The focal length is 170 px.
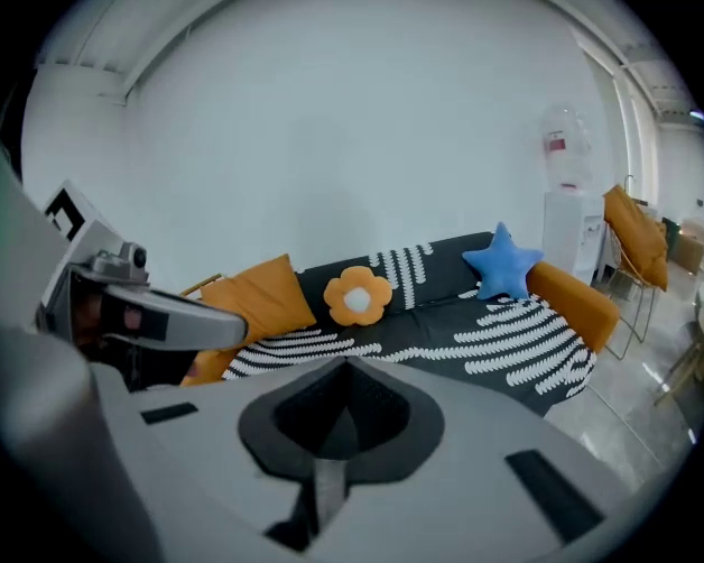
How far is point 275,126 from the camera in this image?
22.60 inches

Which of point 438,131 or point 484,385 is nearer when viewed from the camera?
point 484,385

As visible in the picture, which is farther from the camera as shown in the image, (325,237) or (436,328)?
(325,237)

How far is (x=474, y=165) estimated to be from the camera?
0.590 m

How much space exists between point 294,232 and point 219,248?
0.495m

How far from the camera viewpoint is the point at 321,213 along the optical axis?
2.408 ft

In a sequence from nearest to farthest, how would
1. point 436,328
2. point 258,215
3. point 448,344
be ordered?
point 448,344, point 436,328, point 258,215

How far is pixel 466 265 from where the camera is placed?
2.283ft

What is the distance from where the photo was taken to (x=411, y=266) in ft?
2.412

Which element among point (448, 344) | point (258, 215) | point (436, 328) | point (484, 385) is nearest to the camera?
point (484, 385)

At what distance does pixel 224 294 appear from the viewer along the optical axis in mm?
661

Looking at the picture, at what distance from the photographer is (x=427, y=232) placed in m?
0.736

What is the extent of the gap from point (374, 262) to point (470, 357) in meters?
0.527

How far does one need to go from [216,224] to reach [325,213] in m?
0.637

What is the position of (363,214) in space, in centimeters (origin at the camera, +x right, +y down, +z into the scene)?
(5.3, -30.0, 72.6)

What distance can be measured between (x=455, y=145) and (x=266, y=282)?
1079mm

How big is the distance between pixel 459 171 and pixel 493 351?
0.759 m

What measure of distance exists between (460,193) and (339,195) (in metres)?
0.566

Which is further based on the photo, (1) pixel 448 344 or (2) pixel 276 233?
(2) pixel 276 233

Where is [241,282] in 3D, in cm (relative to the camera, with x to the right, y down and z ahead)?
(-51.1, 0.5, 70.2)

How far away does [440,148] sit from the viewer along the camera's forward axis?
0.583 meters

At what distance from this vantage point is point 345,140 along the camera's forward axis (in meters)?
0.603

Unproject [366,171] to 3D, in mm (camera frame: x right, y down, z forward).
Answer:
(61, -480, 653)
